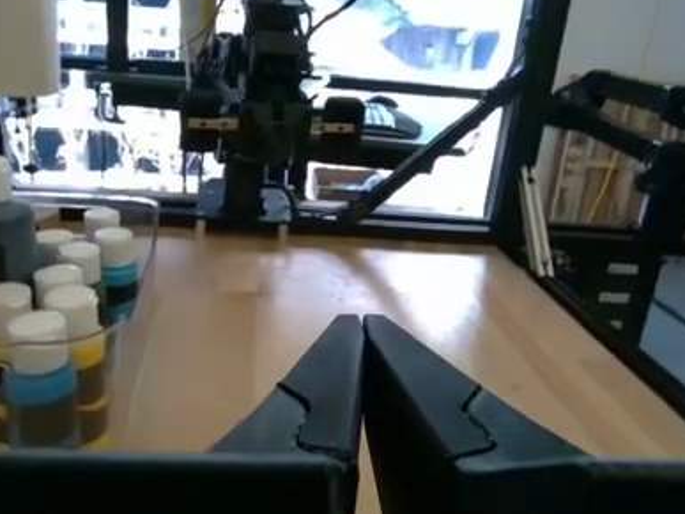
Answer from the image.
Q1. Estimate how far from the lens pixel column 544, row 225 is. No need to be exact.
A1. 74 centimetres

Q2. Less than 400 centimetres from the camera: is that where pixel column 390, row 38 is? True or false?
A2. True

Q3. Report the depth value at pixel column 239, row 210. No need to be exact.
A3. 74 centimetres

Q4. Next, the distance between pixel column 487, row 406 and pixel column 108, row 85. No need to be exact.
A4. 125 centimetres

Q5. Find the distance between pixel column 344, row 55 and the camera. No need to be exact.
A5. 316 centimetres

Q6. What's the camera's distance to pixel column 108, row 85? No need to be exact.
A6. 115 centimetres

